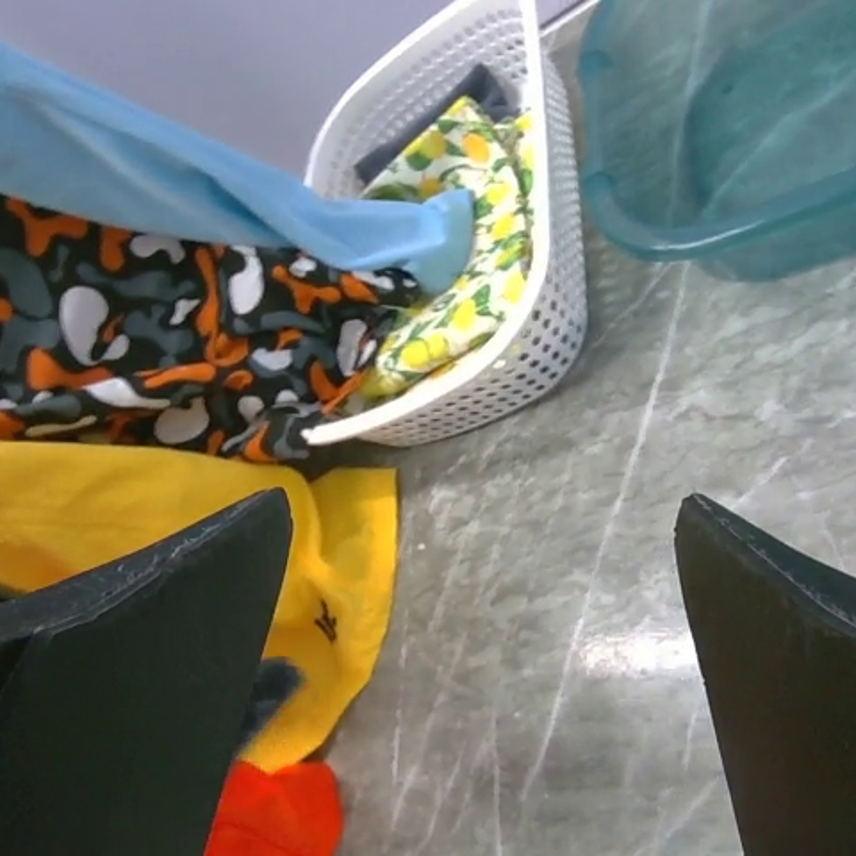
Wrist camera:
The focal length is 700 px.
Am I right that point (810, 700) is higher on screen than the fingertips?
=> No.
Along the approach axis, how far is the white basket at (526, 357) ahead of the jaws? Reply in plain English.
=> 20.9 cm along the approach axis.
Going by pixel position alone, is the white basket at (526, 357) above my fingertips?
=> Yes.
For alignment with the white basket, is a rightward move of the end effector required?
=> yes
